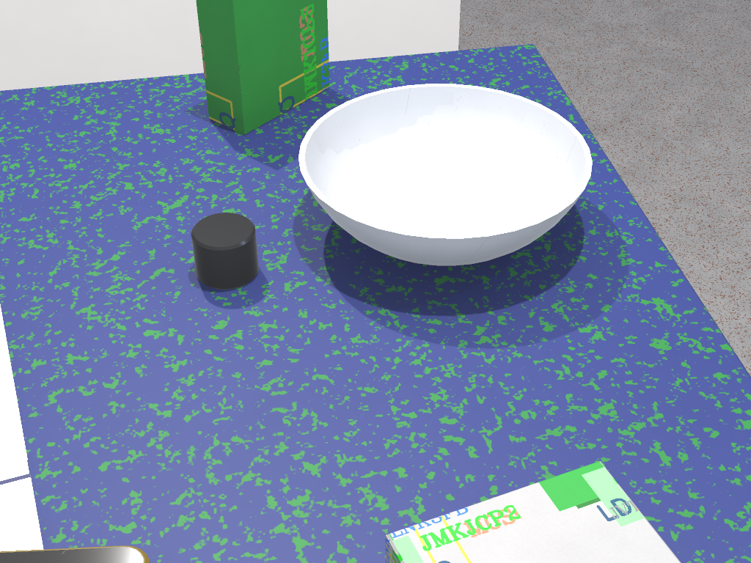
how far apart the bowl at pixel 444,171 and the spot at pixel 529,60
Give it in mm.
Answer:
A string stretched from the bowl at pixel 444,171 to the spot at pixel 529,60 would measure 154 mm.
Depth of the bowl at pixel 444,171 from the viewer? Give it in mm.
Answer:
The estimated depth of the bowl at pixel 444,171 from the camera is 605 mm.
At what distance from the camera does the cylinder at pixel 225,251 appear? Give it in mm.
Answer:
The camera sees the cylinder at pixel 225,251 at a depth of 520 mm.
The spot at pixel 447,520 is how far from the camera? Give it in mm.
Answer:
From the lens, the spot at pixel 447,520 is about 340 mm away.
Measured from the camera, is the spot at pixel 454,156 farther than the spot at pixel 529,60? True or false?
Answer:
False
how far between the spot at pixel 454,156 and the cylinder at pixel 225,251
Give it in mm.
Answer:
A straight line from the spot at pixel 454,156 to the cylinder at pixel 225,251 would be 151 mm long.
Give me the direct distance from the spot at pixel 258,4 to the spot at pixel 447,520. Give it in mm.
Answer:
The vector from the spot at pixel 258,4 to the spot at pixel 447,520 has a length of 363 mm.
